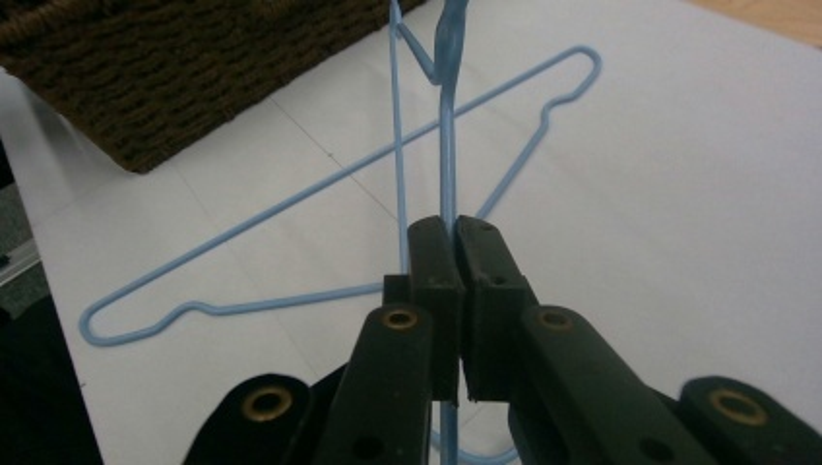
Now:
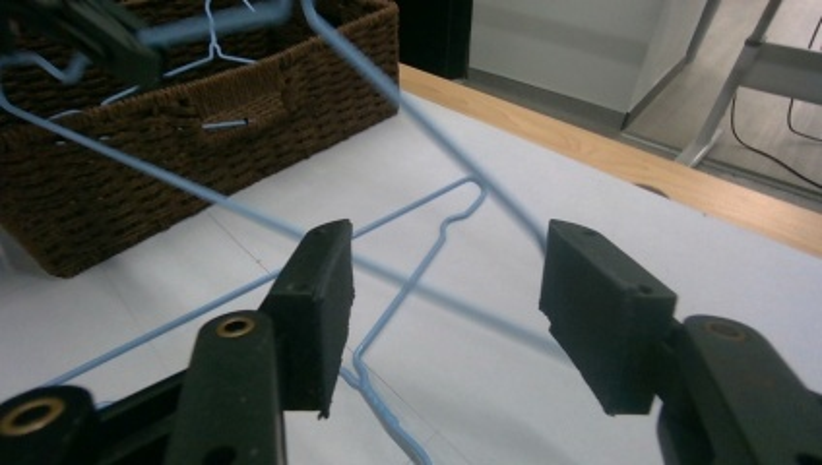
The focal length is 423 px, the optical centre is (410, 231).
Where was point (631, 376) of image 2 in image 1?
on the gripper
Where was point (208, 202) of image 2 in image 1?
[271, 87]
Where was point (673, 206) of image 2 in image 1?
out of view
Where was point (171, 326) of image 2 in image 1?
[246, 226]
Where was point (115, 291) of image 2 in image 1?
[188, 188]
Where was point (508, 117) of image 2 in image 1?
out of view
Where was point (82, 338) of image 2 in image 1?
[164, 236]
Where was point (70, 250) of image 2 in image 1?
[139, 145]
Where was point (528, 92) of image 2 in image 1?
out of view
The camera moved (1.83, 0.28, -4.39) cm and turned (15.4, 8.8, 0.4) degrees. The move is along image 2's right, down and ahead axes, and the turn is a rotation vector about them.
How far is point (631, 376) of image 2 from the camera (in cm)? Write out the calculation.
Match in image 1: it moves with the camera, so can't triangulate
Depth ≈ 7.3 cm
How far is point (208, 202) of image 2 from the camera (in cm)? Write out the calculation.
Match in image 1: (271, 87)
Lens distortion: small
With the camera's turn undone = (271, 87) rotated by (-15.4, -8.8, -0.4) degrees = (204, 202)
Disparity in x = 204 - 208 = -4 px, too small to triangulate
Depth ≈ 38.4 cm
